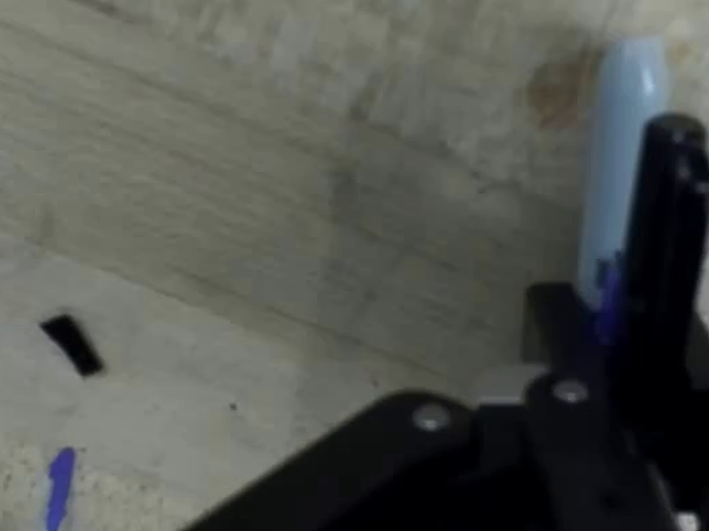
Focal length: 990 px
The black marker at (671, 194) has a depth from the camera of 12 centimetres.
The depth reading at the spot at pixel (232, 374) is 19 centimetres.
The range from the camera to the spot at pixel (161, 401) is 20 centimetres.
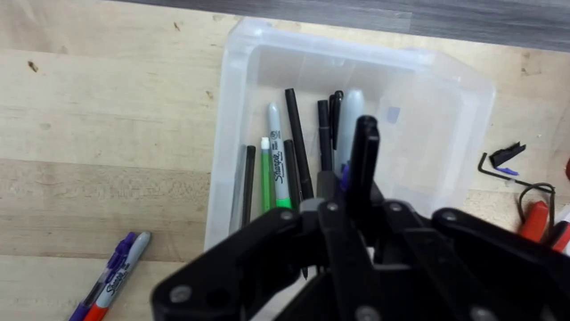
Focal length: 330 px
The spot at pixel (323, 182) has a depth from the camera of 16 centimetres.
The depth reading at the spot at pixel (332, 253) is 9 centimetres.
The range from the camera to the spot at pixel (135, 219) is 31 centimetres.
